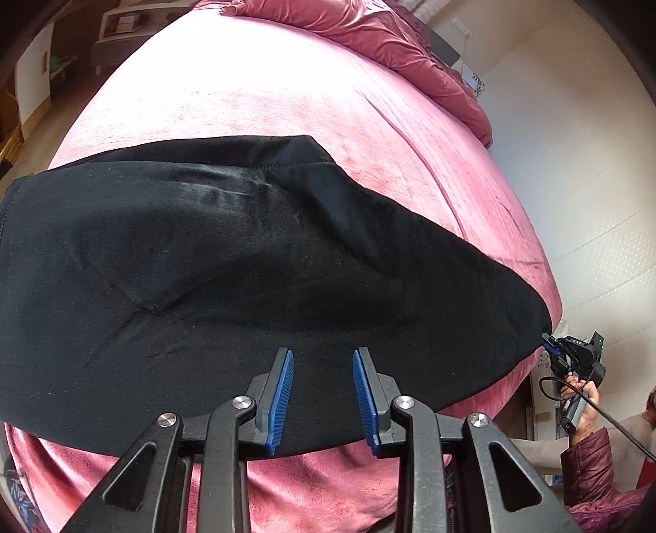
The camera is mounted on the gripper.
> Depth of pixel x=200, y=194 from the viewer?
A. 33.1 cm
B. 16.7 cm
B
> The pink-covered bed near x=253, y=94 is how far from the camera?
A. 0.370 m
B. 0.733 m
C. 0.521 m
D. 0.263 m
D
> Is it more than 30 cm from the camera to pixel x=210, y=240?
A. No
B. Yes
A
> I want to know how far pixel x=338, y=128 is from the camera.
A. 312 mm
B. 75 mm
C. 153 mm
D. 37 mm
A
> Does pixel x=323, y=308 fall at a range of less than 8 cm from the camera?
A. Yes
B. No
B
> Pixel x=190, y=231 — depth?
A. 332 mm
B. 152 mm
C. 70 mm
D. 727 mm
B
